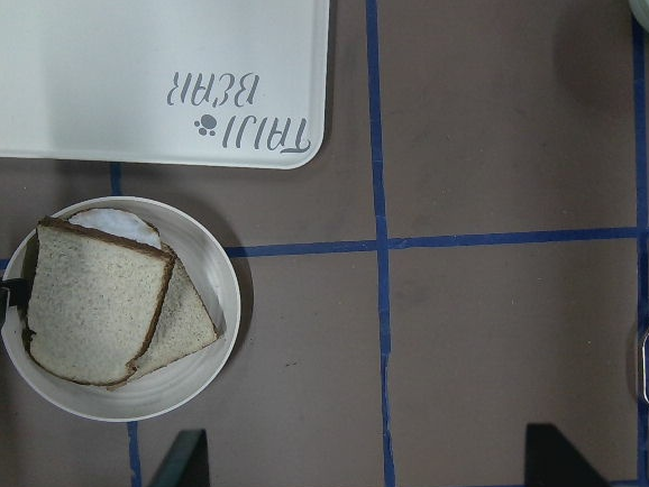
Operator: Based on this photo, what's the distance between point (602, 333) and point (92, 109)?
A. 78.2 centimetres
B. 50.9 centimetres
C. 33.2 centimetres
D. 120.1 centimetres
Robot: B
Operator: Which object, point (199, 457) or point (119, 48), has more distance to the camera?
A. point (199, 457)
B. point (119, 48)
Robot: B
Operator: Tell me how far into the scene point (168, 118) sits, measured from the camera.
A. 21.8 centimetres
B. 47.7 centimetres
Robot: B
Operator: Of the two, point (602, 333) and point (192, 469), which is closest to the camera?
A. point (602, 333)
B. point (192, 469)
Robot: B
